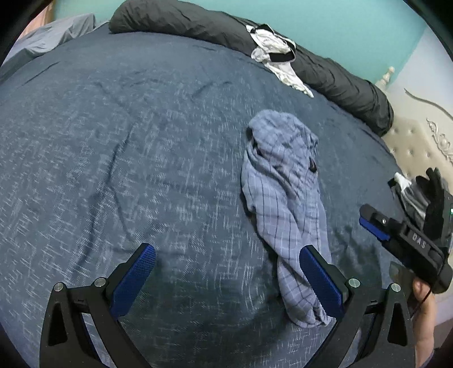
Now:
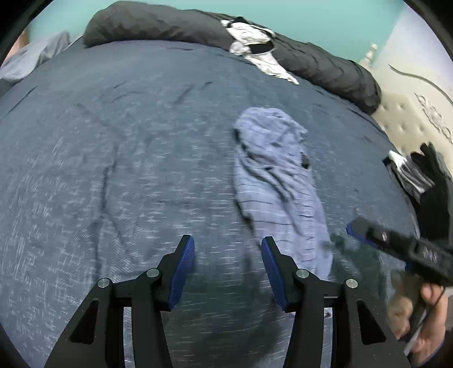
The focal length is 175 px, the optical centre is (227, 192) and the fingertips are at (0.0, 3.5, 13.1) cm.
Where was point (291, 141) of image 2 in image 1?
[301, 145]
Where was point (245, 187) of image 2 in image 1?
[252, 181]
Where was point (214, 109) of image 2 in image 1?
[230, 107]
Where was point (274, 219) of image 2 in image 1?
[278, 215]
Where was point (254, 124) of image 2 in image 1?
[267, 124]
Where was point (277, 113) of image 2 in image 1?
[290, 118]
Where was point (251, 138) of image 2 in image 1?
[263, 137]
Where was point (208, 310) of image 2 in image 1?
[199, 299]
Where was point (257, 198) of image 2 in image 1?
[263, 193]
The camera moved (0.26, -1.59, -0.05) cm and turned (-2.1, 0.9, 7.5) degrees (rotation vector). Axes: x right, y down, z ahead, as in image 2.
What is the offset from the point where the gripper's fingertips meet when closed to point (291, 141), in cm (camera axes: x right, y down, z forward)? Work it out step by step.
Same point in image 1: (301, 145)
Lens distortion: too large to triangulate
Depth ≈ 22.6 cm
Right of the camera ≈ 9.0 cm
Down from the camera ≈ -7.1 cm
From the fingertips = (right, down, depth) - fingertips = (9.0, -7.1, 22.6) - (0.0, 3.5, 13.1) = (9.0, -10.6, 9.5) cm
Between the fingers? no
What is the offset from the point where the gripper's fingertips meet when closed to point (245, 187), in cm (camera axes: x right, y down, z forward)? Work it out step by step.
Same point in image 1: (252, 181)
Lens distortion: small
Without the rotation = (252, 181) rotated by (2.1, -0.9, -7.5) degrees = (247, 172)
Shift in y = 172 - 187 = -15 px
Pixels from centre = 172 - 192 = -20 px
Depth = (focal length · move down - pixels from centre · move ahead) / shift = (175 · (-1.59) - (-20) · (-0.05)) / (-15) = (-278.25 - 1) / (-15) = -279.25 / (-15) = 18.6 cm
Right of the camera = (x - centre x) · depth / focal length = (245 - 227) · 18.6 / 175 = 1.9 cm
Down from the camera = (y - centre y) · depth / focal length = (187 - 192) · 18.6 / 175 = -0.5 cm
From the fingertips = (right, down, depth) - fingertips = (1.9, -0.5, 18.6) - (0.0, 3.5, 13.1) = (1.9, -4.0, 5.5) cm
Between the fingers? no
